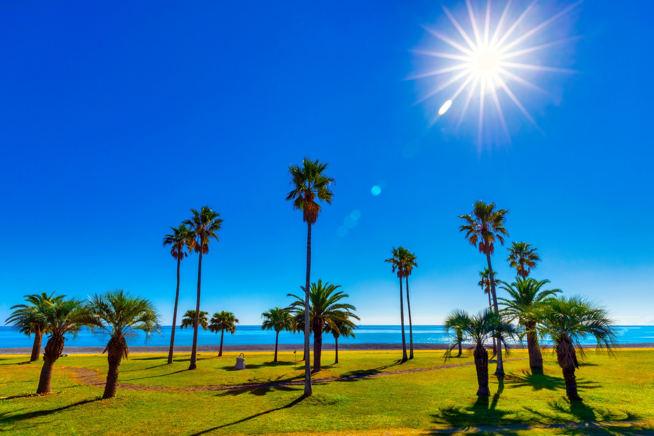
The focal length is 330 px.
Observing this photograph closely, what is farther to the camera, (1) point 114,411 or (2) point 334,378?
(2) point 334,378

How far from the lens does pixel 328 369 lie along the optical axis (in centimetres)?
3366

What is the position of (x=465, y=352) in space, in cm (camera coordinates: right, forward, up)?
(2226, 5262, -2157)

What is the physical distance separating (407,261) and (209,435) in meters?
34.8

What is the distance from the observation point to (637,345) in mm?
64188

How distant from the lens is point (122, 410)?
1694 cm

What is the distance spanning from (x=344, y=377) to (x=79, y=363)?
3116 centimetres

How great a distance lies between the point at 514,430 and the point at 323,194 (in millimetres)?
17193

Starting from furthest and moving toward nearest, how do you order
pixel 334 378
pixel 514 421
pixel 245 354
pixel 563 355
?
pixel 245 354
pixel 334 378
pixel 563 355
pixel 514 421

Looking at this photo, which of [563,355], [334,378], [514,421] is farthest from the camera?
[334,378]

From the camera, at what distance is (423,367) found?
34.3 metres

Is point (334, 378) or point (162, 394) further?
point (334, 378)

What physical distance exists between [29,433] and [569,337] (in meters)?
26.1

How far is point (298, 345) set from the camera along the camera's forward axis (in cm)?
7056

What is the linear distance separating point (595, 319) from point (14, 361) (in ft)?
193

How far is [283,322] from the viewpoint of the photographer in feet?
136

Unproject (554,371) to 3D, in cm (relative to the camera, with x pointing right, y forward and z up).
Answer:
(2070, 2988, -1398)

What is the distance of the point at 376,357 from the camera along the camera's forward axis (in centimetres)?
4725

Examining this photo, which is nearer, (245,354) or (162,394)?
(162,394)

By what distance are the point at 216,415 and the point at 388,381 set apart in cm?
1447

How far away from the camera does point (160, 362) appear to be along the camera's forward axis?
38.6 m

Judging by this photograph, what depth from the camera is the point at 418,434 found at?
42.2 ft

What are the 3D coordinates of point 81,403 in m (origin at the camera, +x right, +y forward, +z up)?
(-13.50, 18.08, -10.19)
